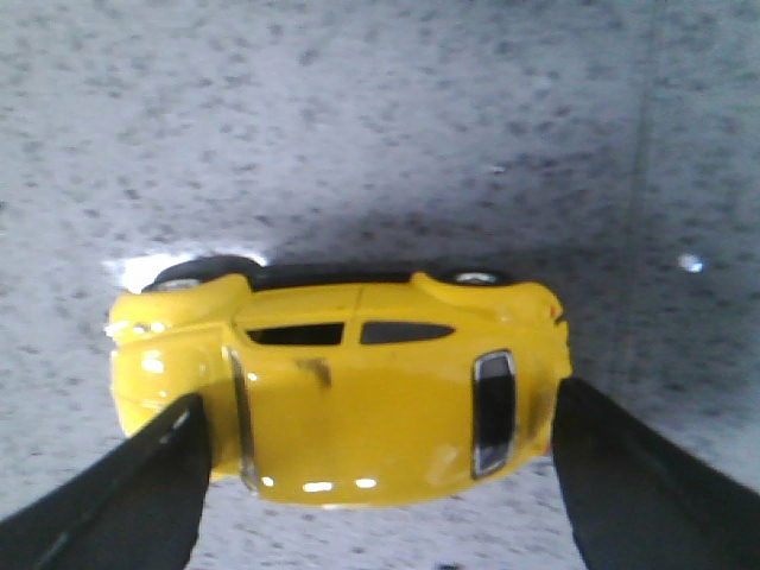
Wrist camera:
Question: where's the yellow beetle from the tool tip, lateral vertical and depth
Answer: The hand-frame displacement from the fingertips to the yellow beetle is 0.6 centimetres left, 1.3 centimetres up and 0.5 centimetres back.

